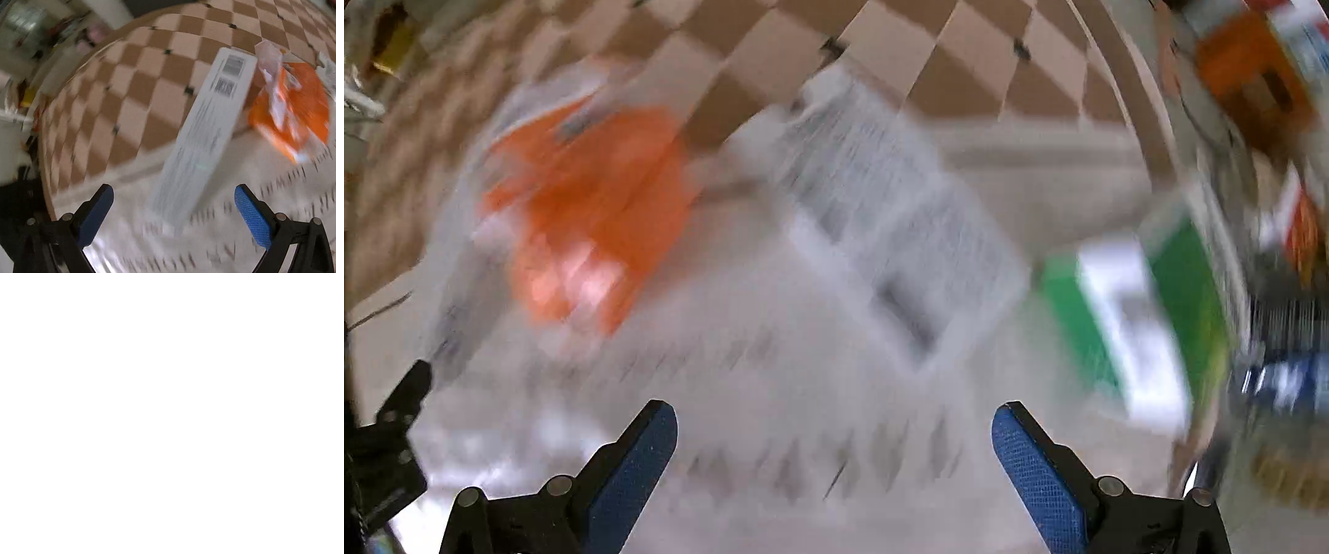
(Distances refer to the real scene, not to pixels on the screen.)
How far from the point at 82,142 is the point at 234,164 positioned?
217 mm

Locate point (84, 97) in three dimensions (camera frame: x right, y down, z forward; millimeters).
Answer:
(-146, -70, 227)

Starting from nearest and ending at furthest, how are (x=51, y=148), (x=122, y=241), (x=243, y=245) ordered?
(x=243, y=245), (x=122, y=241), (x=51, y=148)

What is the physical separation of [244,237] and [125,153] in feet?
0.548

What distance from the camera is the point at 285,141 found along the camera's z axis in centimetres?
11.3

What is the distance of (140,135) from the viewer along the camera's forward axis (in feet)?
0.568

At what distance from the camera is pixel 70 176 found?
0.210 m

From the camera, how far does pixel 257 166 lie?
12.4 cm

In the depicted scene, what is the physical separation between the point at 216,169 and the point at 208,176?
0.035 ft

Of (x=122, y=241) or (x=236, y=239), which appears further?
(x=122, y=241)

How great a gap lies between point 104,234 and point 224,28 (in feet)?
1.135

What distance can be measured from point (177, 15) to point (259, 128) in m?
0.220

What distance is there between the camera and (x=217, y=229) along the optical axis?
0.412ft

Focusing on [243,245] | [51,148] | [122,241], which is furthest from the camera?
[51,148]

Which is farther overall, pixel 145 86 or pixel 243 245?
pixel 145 86

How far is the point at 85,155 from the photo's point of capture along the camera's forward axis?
20.2cm

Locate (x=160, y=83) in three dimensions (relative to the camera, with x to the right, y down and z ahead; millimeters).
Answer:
(-9, -65, 176)

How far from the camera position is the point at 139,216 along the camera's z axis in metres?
0.157

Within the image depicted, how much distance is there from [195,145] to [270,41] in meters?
0.177

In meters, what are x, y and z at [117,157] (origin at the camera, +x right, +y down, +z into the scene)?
(-0.064, 0.026, 0.180)

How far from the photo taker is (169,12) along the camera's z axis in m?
0.200

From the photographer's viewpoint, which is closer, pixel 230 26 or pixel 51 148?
pixel 230 26

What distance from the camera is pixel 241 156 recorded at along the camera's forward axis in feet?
0.433
